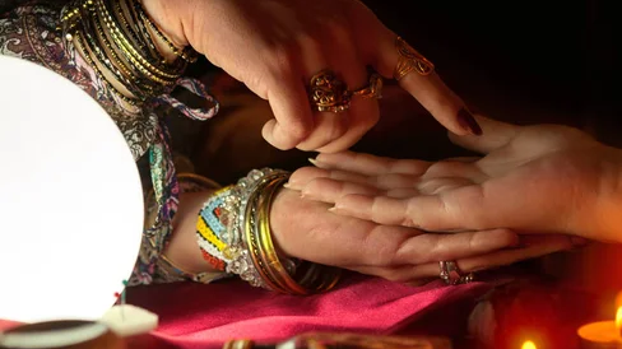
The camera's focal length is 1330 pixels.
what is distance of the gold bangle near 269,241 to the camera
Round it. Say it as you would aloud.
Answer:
twenty-nine inches
